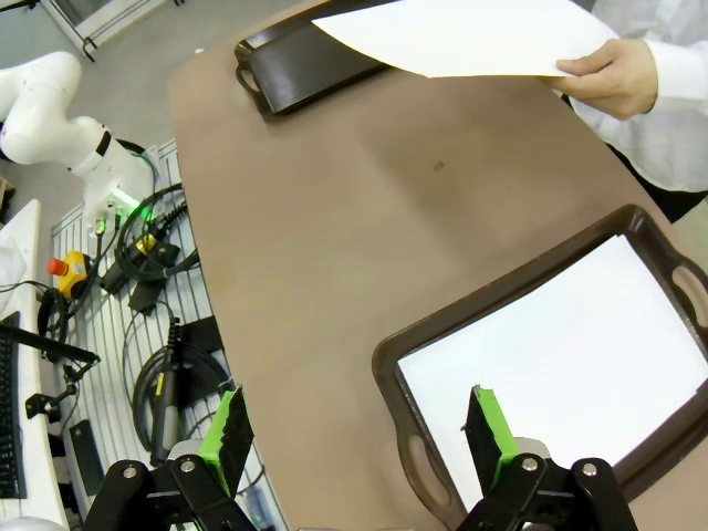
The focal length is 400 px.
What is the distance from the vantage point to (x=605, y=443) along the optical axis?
13.28 inches

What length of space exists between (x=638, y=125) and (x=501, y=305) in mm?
416

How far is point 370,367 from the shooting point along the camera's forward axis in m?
0.44

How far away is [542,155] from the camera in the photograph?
49.0 centimetres

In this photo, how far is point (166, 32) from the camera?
266.7 centimetres

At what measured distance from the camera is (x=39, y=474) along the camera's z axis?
1.805ft

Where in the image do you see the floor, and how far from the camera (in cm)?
(238, 50), 70.1 cm

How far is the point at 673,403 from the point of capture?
1.080 feet

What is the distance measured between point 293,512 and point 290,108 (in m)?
0.58

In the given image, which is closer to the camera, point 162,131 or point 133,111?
point 162,131

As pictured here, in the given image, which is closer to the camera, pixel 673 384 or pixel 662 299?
pixel 673 384

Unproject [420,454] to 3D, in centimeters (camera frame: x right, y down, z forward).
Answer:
(6.6, 18.3, 37.6)

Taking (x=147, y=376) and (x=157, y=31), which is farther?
(x=157, y=31)

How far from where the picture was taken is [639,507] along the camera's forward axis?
0.30 m

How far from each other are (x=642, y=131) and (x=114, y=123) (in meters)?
2.91

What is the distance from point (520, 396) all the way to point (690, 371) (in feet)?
0.73

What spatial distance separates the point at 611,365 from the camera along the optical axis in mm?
367

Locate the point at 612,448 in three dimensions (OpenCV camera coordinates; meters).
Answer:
(0.272, 0.185, 0.333)
